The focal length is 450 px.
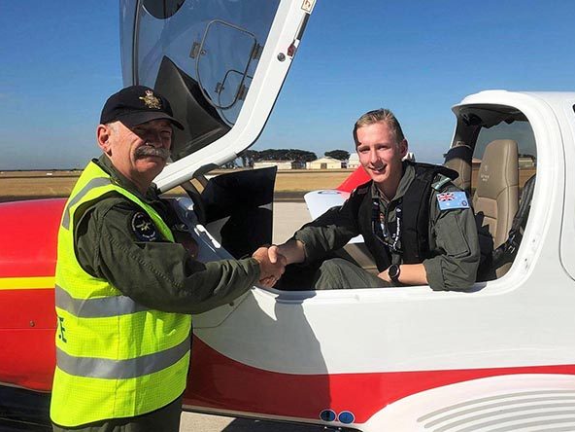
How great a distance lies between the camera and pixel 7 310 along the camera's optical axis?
1632mm

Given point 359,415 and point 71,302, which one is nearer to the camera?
point 71,302

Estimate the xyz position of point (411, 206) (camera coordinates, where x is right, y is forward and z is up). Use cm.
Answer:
(49, 175, 4)

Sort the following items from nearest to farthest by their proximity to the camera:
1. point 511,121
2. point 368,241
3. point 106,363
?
point 106,363 → point 368,241 → point 511,121

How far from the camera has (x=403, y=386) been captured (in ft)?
5.16

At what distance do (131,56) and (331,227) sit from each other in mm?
1207

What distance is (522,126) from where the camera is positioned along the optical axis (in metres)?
2.23

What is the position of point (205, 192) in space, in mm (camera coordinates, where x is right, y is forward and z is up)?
(-385, 2110, 112)

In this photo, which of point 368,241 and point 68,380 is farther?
point 368,241

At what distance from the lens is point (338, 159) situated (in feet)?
15.3

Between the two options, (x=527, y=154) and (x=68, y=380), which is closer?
(x=68, y=380)

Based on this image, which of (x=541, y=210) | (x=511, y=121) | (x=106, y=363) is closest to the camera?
(x=106, y=363)

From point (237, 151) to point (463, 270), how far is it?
2.90ft

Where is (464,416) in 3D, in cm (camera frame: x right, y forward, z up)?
(59, 147, -66)

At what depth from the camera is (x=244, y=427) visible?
2.55 meters

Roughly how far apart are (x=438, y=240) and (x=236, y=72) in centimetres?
99

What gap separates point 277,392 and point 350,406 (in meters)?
0.26

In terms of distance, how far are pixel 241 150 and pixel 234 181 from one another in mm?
462

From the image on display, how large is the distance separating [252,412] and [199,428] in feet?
3.52

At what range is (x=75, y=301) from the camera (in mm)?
1254

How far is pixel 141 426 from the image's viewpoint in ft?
4.24

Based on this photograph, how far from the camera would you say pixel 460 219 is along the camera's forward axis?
1621mm

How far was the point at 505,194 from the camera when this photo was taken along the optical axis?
2.37 meters
